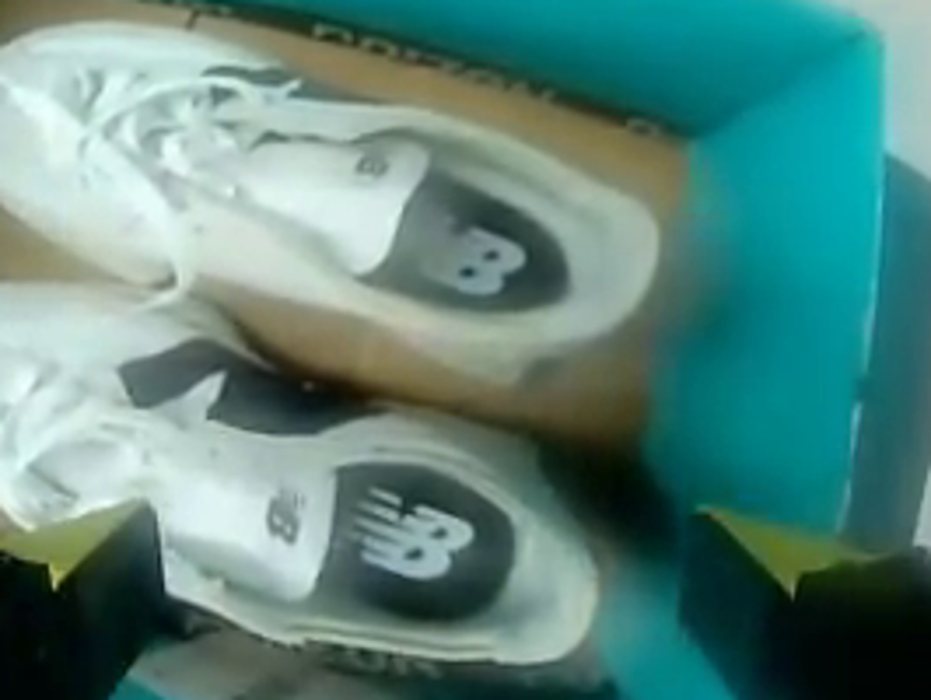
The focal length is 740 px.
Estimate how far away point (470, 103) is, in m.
0.34
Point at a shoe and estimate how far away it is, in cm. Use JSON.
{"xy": [159, 152], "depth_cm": 23.4}
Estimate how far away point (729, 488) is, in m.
0.26
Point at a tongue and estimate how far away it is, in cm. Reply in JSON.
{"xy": [344, 190], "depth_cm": 23.5}
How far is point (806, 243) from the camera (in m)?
0.24
